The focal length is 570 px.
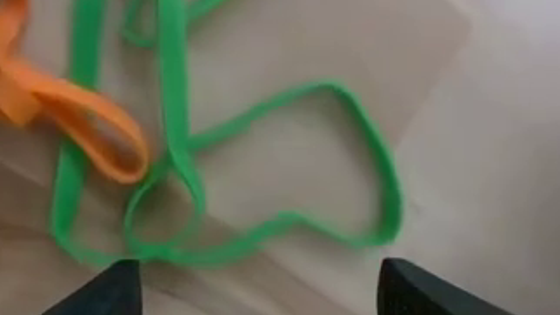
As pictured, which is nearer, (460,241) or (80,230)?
(80,230)

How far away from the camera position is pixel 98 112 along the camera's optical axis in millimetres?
116

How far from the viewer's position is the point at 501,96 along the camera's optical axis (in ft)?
0.487

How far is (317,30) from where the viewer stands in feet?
0.440

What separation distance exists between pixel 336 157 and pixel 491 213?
45mm

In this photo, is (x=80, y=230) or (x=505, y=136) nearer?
(x=80, y=230)

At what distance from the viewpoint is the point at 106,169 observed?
11.8cm

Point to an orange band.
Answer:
(42, 82)

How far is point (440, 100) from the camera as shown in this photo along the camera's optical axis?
14.4 centimetres

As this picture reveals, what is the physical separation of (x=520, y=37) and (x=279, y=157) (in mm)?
68

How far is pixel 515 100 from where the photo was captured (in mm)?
150

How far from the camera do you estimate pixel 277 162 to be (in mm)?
135

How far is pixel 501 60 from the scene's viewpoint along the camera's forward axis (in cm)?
14.7

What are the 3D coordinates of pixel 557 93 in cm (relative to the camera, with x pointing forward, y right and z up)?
(15.2, 7.0, 1.6)

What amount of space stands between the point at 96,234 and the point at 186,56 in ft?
0.149

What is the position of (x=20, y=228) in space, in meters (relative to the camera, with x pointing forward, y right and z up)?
(0.121, -0.059, -0.016)

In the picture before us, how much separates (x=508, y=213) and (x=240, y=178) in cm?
7.2
